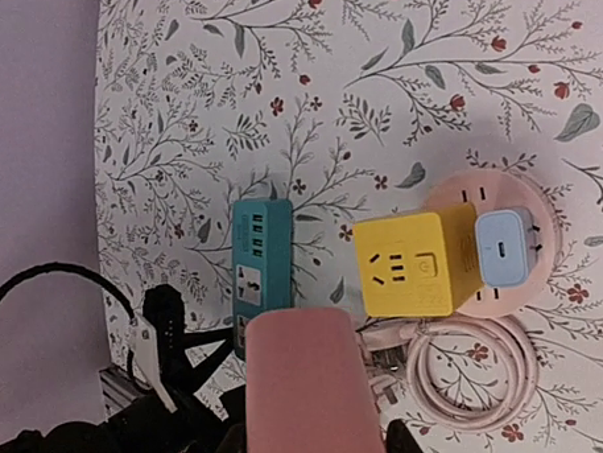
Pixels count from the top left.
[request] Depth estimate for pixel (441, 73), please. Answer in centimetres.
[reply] 30.9 cm
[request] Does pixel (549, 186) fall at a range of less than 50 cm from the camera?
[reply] Yes
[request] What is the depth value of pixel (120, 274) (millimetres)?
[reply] 638 mm
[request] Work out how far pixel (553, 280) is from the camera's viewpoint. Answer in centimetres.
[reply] 27.5 cm
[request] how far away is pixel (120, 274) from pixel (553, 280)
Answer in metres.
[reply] 0.574 m
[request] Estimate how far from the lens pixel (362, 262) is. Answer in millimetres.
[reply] 270 mm
